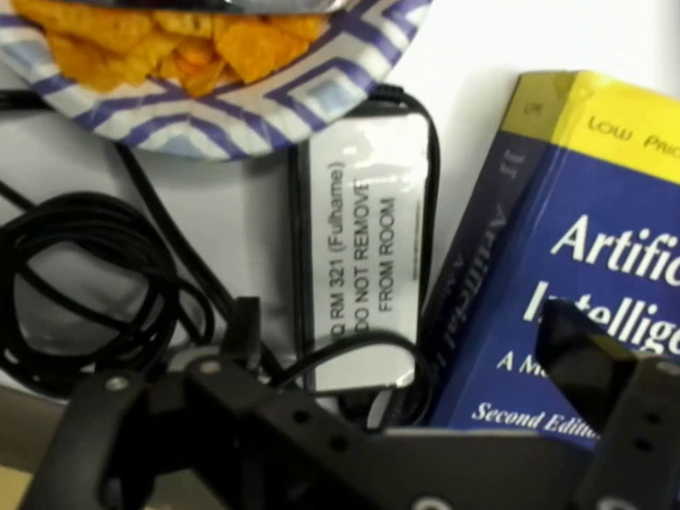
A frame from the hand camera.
Query: The patterned chip bowl at (x=224, y=132) vs the point at (x=526, y=189): is the first one nearer the camera?
Result: Yes
Query: Find the depth of the point at (x=229, y=292). In meters, please.
Result: 0.213 meters
Query: What's nearer the camera in this picture, the point at (x=575, y=330) or the point at (x=642, y=123)?
Result: The point at (x=575, y=330)
Query: please estimate depth for the point at (x=81, y=328)
In meters, please.
Result: 0.205 meters
Query: Taking depth into account, what's the distance between the point at (x=229, y=292) and the patterned chip bowl at (x=224, y=132), in meters?
Result: 0.078 meters
Query: Range to the point at (x=560, y=216), in meters?
Result: 0.185 meters
